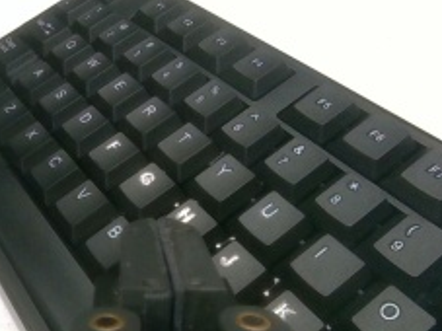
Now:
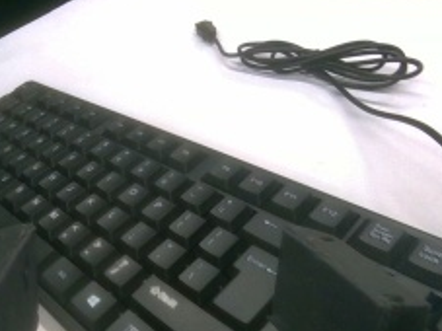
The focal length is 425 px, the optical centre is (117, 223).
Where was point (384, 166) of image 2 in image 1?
out of view
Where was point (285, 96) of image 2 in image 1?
out of view
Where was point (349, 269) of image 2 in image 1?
on the gripper
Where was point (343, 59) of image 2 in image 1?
out of view
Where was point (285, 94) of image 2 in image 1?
out of view
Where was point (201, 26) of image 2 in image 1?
out of view
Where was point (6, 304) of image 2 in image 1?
on the gripper
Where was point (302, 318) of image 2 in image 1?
on the gripper
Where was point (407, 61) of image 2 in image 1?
out of view
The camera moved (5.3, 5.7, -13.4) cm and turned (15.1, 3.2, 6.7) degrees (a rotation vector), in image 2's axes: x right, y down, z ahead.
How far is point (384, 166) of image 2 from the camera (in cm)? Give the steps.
Match in image 1: out of view, so can't triangulate
Depth by eye ≈ 23.0 cm
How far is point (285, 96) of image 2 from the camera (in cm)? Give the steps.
Match in image 1: out of view, so can't triangulate
Depth by eye ≈ 30.0 cm
